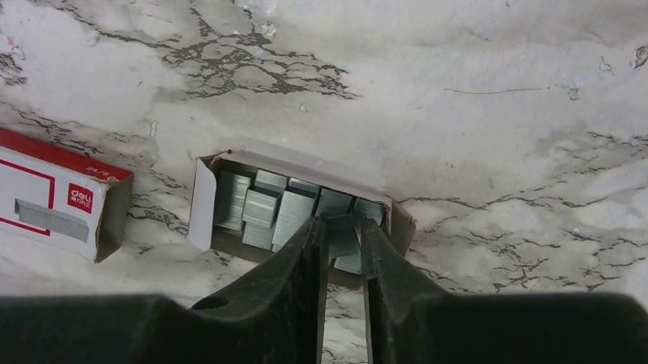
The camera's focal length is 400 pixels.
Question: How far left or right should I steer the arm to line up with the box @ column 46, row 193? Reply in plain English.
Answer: The side-to-side move that centers the gripper on the box @ column 46, row 193 is 4.3 inches left.

